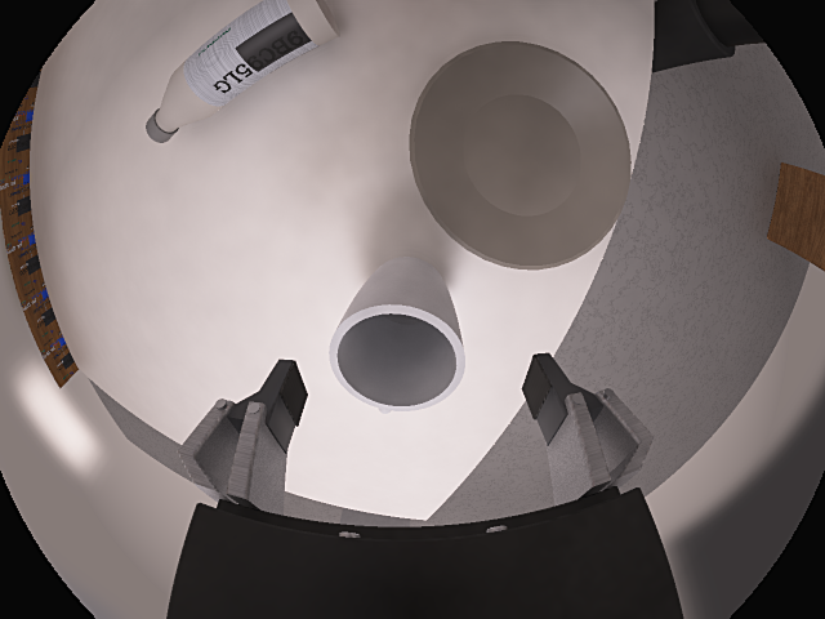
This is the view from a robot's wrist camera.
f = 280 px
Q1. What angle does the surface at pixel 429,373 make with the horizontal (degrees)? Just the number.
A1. 89

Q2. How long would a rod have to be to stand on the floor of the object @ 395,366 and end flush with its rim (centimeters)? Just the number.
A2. 8

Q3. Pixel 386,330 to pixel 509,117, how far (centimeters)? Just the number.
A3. 18

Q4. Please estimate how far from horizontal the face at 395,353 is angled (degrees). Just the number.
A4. 87

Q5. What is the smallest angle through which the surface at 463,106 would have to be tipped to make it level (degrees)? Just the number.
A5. 28

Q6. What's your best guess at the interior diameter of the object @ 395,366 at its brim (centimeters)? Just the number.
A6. 6

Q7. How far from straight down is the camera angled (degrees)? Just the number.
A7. 28

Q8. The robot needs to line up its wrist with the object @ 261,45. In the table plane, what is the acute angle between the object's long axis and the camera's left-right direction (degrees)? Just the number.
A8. 19

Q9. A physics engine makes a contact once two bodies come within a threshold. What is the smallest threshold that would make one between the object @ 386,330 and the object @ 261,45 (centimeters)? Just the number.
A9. 16

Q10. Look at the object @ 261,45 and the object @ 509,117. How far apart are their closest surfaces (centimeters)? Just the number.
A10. 7

